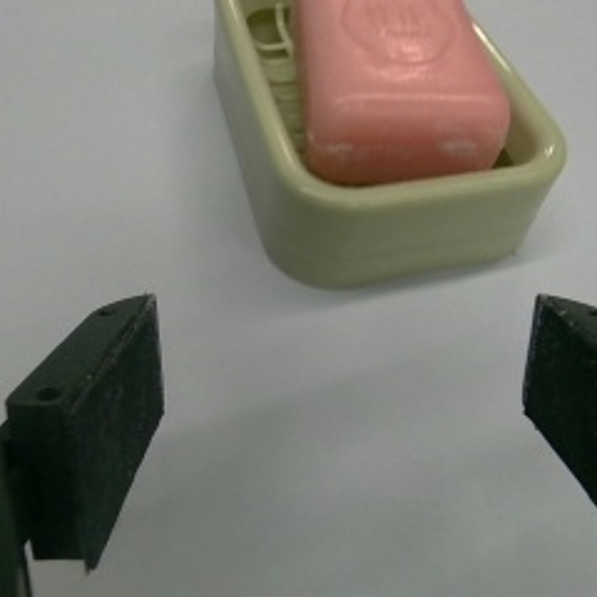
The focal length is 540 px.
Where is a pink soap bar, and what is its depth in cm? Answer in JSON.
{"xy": [404, 95], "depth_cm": 13.9}
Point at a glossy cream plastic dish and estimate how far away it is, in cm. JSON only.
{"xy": [347, 235], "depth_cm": 14.3}
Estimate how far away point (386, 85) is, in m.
0.139
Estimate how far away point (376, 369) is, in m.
0.146
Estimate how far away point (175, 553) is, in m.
0.120
